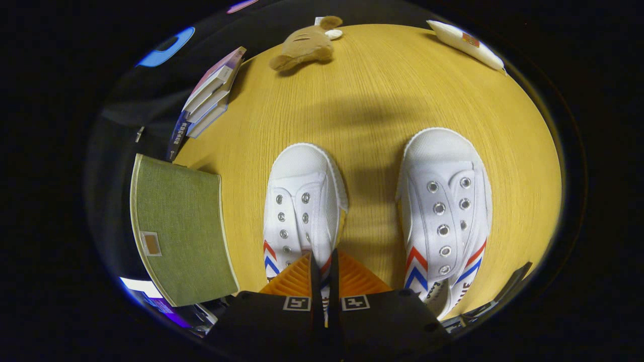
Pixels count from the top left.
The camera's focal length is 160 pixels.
Query: camera to the yellow wooden table located at (x=372, y=100) distance pls
Answer in centimetres. Answer in JSON.
Result: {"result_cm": 16.8}
Query: camera to the spot at pixel (x=391, y=111) distance pls
Answer in centimetres. Answer in JSON.
Result: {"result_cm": 15.7}
Query: camera to the spot at pixel (x=424, y=125) distance pls
Answer in centimetres. Answer in JSON.
Result: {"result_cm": 14.1}
Query: camera to the spot at pixel (x=413, y=195) distance pls
Answer in centimetres. Answer in JSON.
Result: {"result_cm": 11.5}
Query: camera to the spot at pixel (x=208, y=276) distance pls
Answer in centimetres. Answer in JSON.
Result: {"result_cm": 18.1}
Query: camera to the spot at pixel (x=446, y=114) distance pls
Answer in centimetres. Answer in JSON.
Result: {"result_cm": 12.9}
Query: What depth does the camera see the spot at pixel (x=264, y=200) at (centimetres)? Answer in JSON.
Result: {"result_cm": 21.7}
